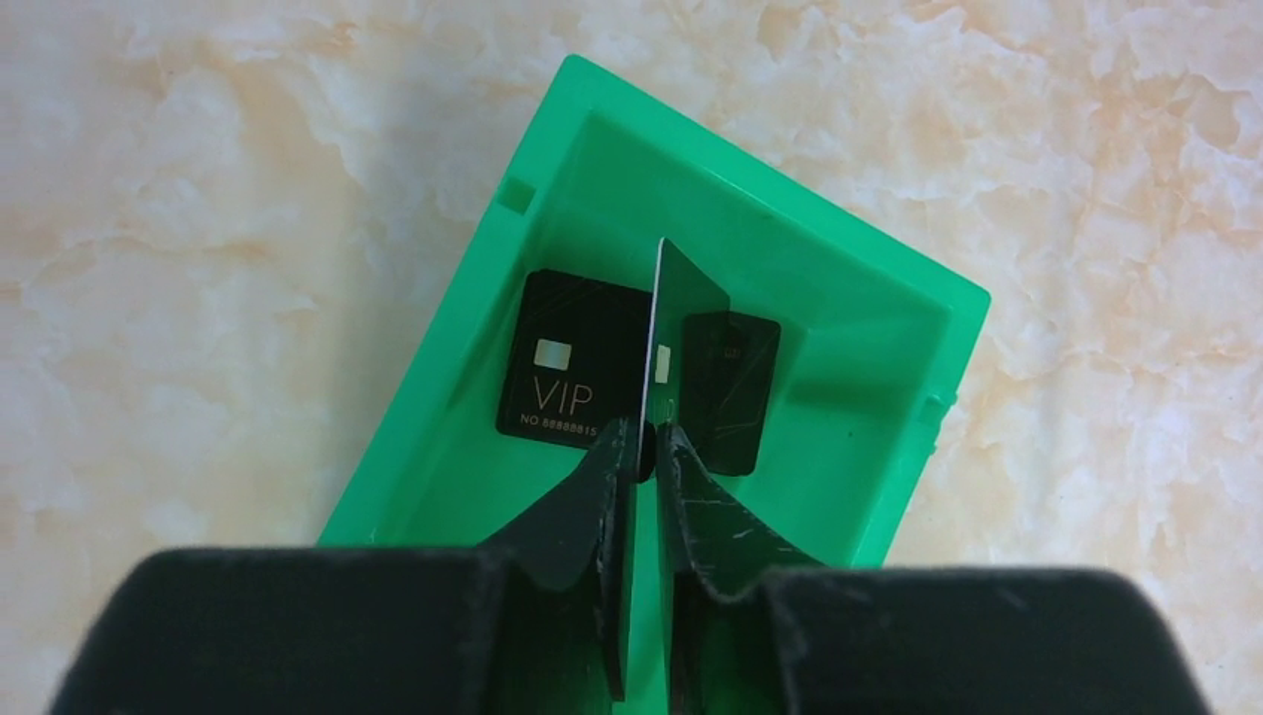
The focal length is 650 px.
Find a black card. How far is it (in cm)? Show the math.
Location: (581, 338)
Edges: (562, 442), (595, 280)
Size in the image = √((595 − 562)² + (442 − 280)²) = 165 px
Actual size ≈ 5.4 cm
Depth = focal length × actual size ÷ size in the image = 650 × 5.4 ÷ 165 = 21.3 cm
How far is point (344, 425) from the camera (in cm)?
20.4
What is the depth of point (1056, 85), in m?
0.259
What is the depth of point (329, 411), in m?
0.203
